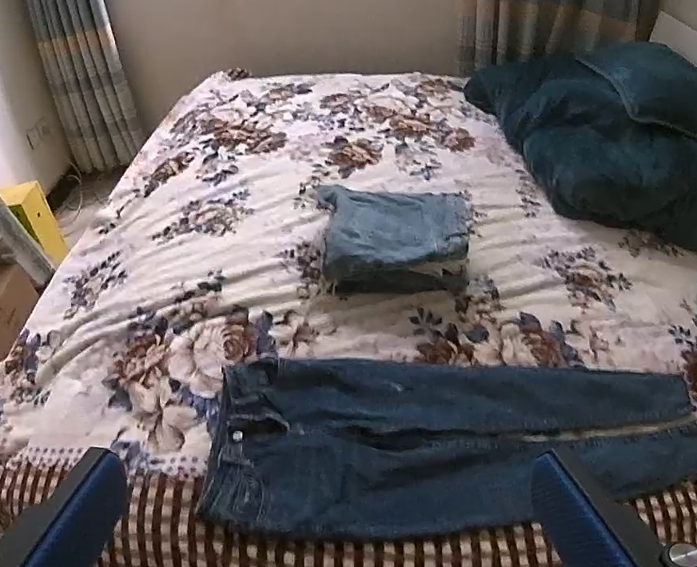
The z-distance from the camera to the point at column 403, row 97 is 156 cm.
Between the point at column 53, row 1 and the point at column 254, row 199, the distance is 146 cm.
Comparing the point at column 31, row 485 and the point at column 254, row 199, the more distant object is the point at column 254, row 199.
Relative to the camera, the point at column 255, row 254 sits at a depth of 107 cm.
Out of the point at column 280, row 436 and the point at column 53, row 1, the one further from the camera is the point at column 53, row 1.
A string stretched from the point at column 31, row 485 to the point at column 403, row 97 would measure 152 cm.
